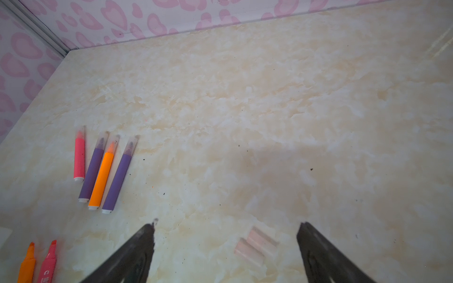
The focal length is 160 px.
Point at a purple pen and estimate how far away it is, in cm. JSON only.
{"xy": [117, 183], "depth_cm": 28.2}
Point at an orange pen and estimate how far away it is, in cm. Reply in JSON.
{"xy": [104, 170], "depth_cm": 29.8}
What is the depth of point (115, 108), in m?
0.381
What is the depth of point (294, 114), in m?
0.278
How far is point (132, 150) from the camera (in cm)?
31.6
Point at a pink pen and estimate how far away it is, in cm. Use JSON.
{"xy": [46, 272], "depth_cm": 24.2}
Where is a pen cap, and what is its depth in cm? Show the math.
Location: (131, 144)
Opposite edges: (127, 154), (134, 137)
Apparent size = √((134 − 127)² + (154 − 137)²) = 18 px
True size ≈ 3.6 cm
Depth = focal length × true size / apparent size = 160 × 3.6 / 18 = 32.0 cm
